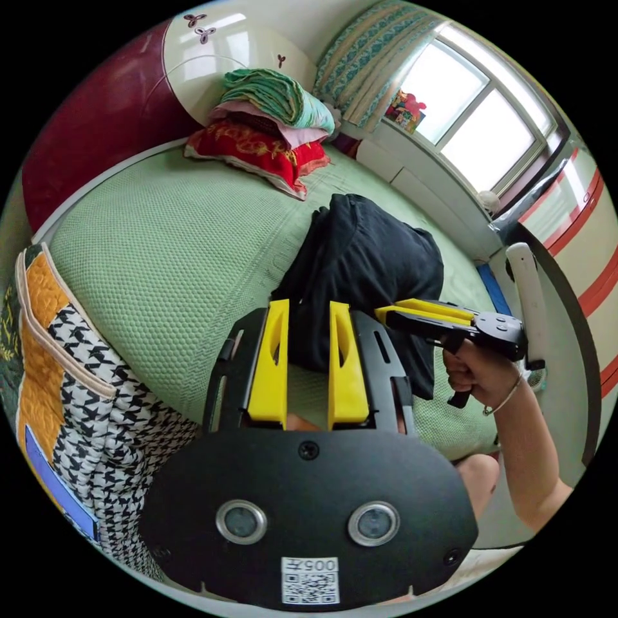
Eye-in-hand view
Next: depth of pixel (x=443, y=227) minus depth of pixel (x=315, y=322). Report lengths in cm.
Approx. 110.2 cm
Not the pixel distance, the real one: how far is pixel (x=443, y=227) from pixel (x=315, y=322), in cm?
Approx. 185.1 cm
What depth does the camera see pixel (x=324, y=259) at, in cm?
Approx. 26.0 cm
